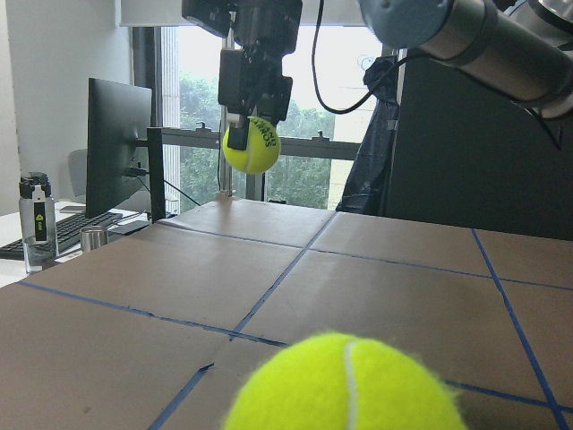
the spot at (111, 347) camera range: 54 centimeters.
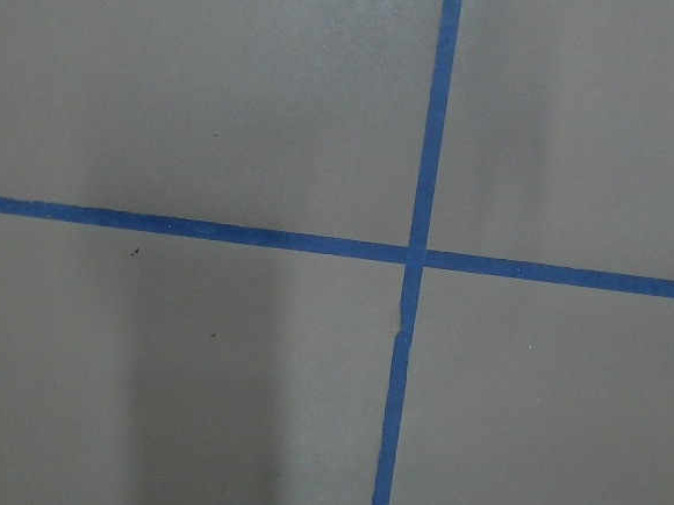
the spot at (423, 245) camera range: 30 centimeters.
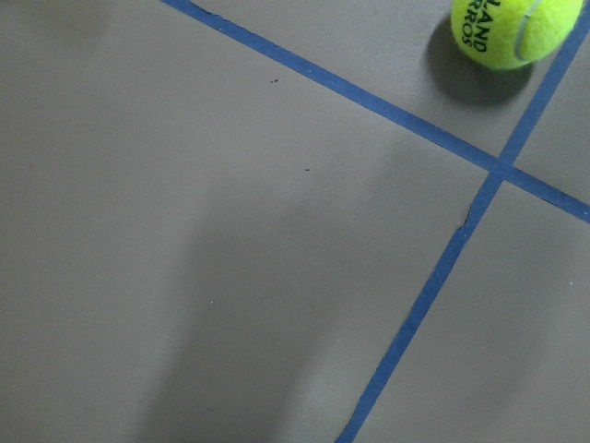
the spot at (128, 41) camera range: 31 centimeters.
